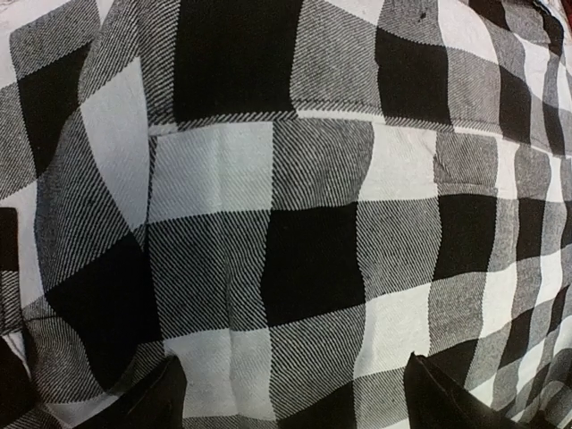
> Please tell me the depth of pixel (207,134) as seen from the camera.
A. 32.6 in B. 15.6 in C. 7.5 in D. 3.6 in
D
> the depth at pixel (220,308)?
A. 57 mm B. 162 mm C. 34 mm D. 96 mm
D
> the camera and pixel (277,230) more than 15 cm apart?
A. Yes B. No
B
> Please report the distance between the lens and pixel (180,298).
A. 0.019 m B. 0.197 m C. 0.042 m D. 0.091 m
D
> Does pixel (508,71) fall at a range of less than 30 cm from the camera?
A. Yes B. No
A
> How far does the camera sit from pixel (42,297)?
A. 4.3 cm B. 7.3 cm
B
